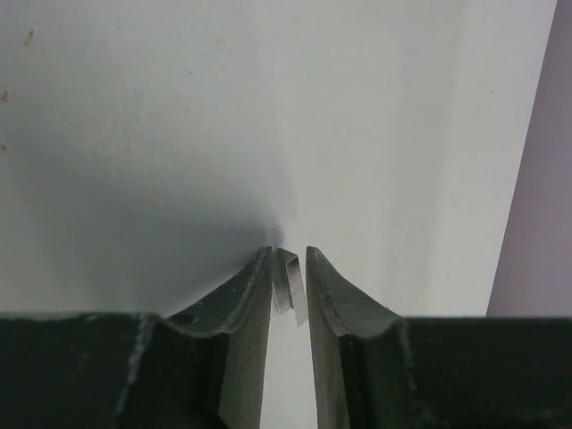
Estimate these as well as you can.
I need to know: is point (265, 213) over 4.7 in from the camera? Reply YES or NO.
YES

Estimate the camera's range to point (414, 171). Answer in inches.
9.1 in

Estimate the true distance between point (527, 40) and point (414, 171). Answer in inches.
9.1 in

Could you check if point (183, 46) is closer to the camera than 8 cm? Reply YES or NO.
NO

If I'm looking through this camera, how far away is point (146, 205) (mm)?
112 mm

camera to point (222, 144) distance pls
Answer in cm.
12.7 cm

